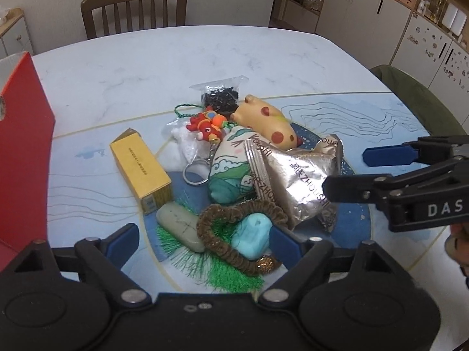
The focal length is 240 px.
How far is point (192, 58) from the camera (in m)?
0.38
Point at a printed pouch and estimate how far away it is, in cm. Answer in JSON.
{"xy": [230, 170], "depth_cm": 20.4}
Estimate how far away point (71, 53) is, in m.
0.39
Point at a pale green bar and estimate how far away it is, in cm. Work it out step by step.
Pixel: (179, 225)
Edges: (175, 237), (195, 214)
Span in the image = sqrt((195 - 175)^2 + (237 - 214)^2) = 30 px
True span: about 2.5 cm
Distance from the camera = focal length * true span / span in the image = 240 * 2.5 / 30 = 20.0 cm
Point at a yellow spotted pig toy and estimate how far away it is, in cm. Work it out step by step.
Pixel: (266, 122)
Edges: (239, 105), (298, 140)
Span in the image = sqrt((298 - 239)^2 + (140 - 105)^2) = 69 px
True span: about 7.1 cm
Distance from the camera = focal length * true span / span in the image = 240 * 7.1 / 69 = 24.7 cm
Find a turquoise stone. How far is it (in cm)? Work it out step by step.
Pixel: (251, 236)
Edges: (242, 256), (264, 214)
Span in the image = sqrt((264 - 242)^2 + (256 - 214)^2) = 47 px
True span: about 3.7 cm
Distance from the camera = focal length * true span / span in the image = 240 * 3.7 / 47 = 18.9 cm
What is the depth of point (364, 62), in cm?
168.8
